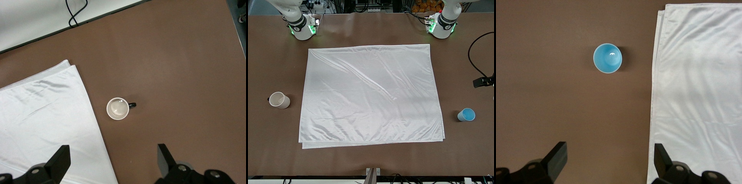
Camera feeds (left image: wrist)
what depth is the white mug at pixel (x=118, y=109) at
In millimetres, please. The camera is 709 mm from the white mug at pixel (x=118, y=109).
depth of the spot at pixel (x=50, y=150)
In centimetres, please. 73.3 cm from the camera.
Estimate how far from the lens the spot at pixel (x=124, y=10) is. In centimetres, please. I'd estimate 71.0 cm.
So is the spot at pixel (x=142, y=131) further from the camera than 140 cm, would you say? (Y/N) N
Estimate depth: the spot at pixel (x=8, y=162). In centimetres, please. It's roughly 74.7 cm from the lens.
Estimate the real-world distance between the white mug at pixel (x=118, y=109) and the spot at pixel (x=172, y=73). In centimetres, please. Estimated: 30.5 cm.
